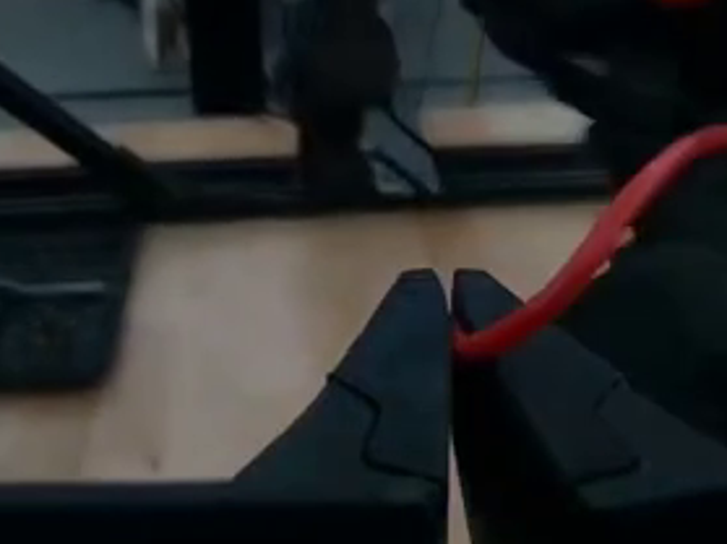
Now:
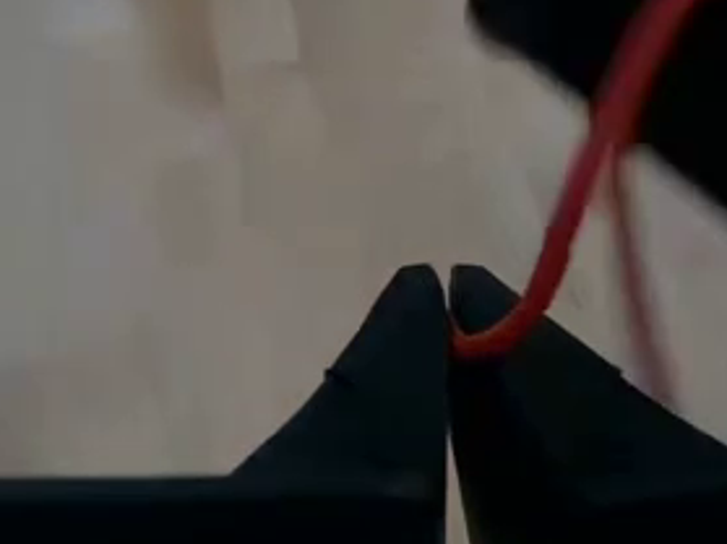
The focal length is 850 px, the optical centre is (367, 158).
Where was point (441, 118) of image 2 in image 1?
hidden
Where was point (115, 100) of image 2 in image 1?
hidden
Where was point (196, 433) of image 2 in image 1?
out of view
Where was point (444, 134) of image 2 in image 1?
hidden
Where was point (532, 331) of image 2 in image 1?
on the gripper
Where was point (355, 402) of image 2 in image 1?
on the gripper
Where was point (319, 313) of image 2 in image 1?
out of view
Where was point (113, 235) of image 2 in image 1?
out of view
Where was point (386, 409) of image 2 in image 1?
on the gripper
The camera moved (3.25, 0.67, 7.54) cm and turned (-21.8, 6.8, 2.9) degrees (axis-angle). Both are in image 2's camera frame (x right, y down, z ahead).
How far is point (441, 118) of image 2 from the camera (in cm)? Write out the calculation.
Same point in image 1: hidden, so can't triangulate
Depth ≈ 41.8 cm
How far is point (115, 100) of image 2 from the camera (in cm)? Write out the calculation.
Same point in image 1: hidden, so can't triangulate
Depth ≈ 41.8 cm
